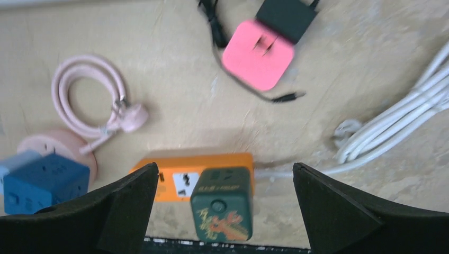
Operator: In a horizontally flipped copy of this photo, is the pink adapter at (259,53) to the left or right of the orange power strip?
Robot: Left
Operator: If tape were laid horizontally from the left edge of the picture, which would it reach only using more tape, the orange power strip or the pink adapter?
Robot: The pink adapter
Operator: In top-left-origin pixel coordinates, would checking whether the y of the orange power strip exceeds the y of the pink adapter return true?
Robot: Yes
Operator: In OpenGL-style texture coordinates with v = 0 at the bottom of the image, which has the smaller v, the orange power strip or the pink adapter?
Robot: The orange power strip
